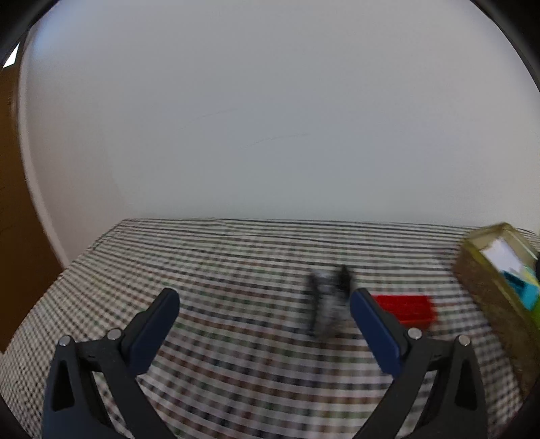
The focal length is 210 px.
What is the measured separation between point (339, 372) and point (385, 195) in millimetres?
288

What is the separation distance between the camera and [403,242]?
28.3 centimetres

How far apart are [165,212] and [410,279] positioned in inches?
19.04

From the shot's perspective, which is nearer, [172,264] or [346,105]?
[346,105]

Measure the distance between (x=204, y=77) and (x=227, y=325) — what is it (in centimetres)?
36.2

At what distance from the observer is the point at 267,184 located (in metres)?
0.351

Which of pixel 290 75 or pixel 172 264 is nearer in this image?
pixel 290 75

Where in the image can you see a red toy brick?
(407, 308)

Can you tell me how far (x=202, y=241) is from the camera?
34.9 centimetres

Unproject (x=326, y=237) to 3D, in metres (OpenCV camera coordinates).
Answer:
(0.097, 0.011, 0.323)

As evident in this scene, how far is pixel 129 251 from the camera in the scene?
0.343 meters

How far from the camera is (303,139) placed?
29.4 cm

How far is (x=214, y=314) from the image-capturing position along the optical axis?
0.217 metres

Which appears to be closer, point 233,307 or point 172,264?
point 233,307

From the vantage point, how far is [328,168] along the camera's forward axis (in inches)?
12.26

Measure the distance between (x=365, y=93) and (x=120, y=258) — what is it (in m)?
0.504

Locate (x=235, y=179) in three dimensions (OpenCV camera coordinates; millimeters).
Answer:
(-54, -90, 357)

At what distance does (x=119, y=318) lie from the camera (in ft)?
0.674
